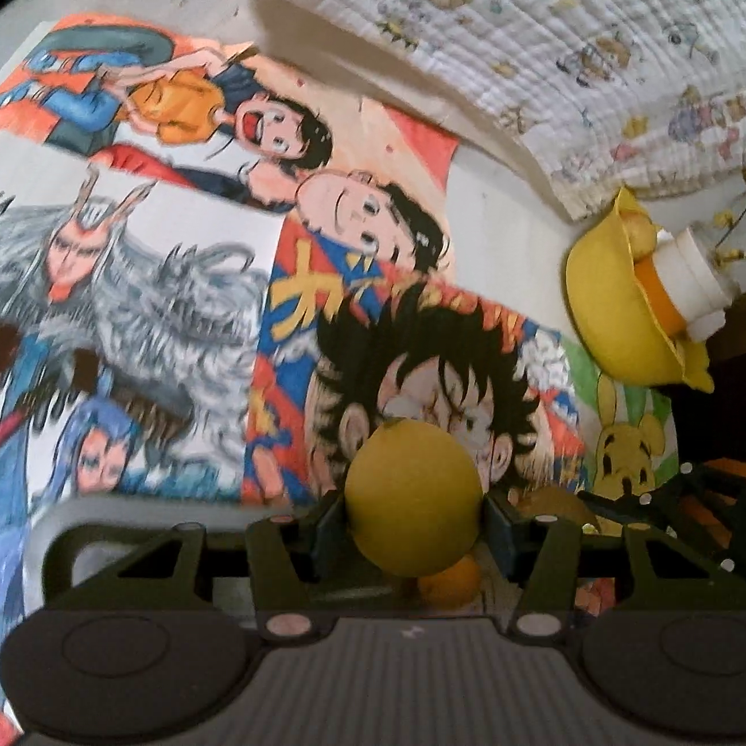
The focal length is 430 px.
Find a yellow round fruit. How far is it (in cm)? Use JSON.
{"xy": [414, 496], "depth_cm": 14.2}
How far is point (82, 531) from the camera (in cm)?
12.7
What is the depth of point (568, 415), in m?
0.34
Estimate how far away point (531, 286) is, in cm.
37.8
